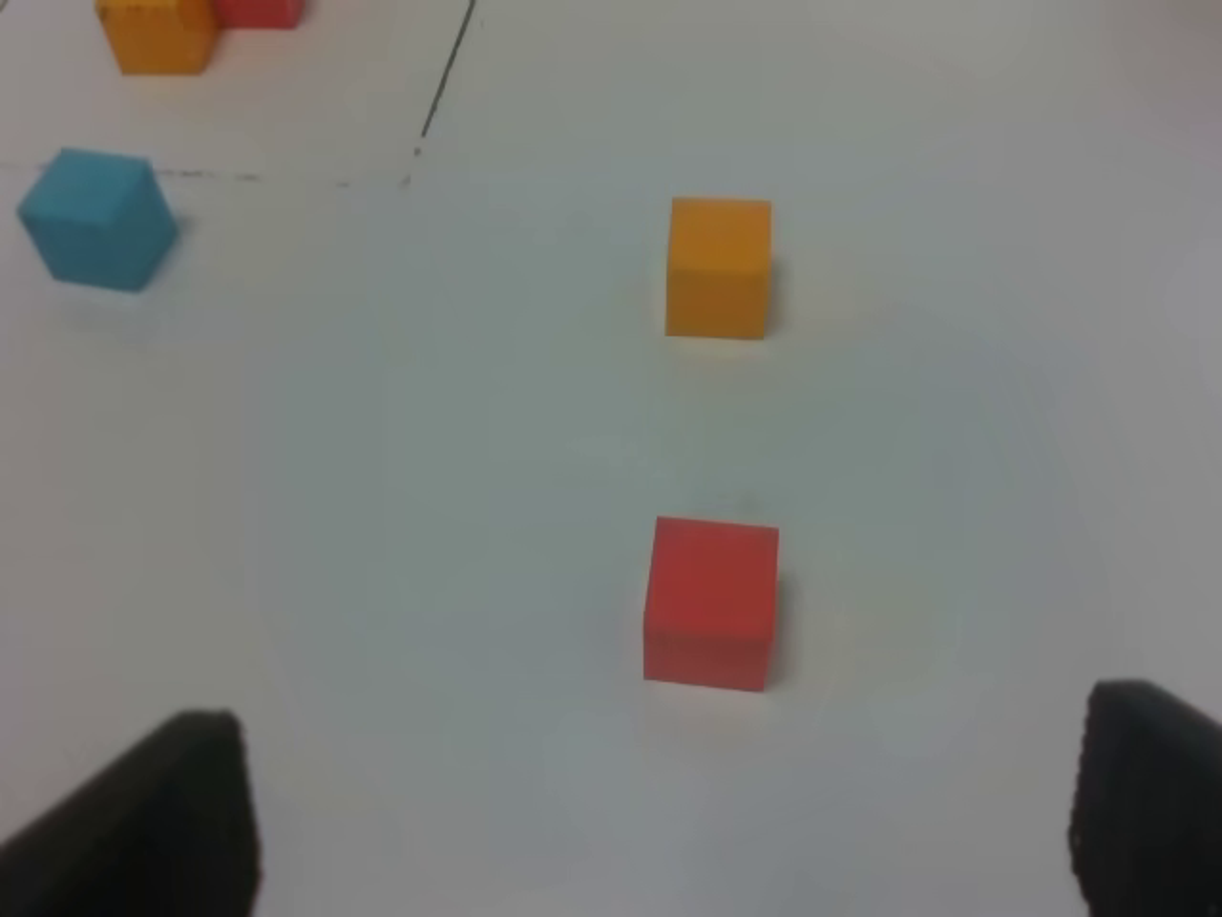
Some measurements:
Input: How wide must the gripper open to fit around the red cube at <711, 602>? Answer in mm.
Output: About 37 mm.
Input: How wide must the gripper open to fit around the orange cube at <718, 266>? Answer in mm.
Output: About 36 mm.
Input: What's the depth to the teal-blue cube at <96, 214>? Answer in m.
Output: About 0.428 m from the camera.
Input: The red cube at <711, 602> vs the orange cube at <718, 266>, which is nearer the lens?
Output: The red cube is nearer the lens.
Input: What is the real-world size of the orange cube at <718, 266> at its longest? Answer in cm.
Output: I make the orange cube at <718, 266> about 5.0 cm.
